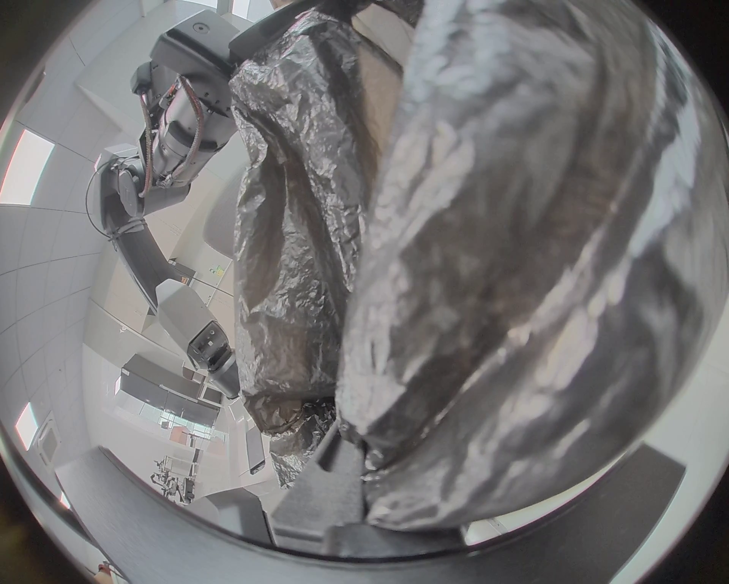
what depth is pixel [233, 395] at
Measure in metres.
about 0.287 m
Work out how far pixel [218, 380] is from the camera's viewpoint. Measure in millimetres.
about 278 mm
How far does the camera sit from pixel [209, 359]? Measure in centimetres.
about 27.3 cm
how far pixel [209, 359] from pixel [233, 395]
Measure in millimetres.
about 78 mm
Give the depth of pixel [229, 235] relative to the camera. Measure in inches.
about 22.5 in
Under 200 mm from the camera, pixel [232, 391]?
no
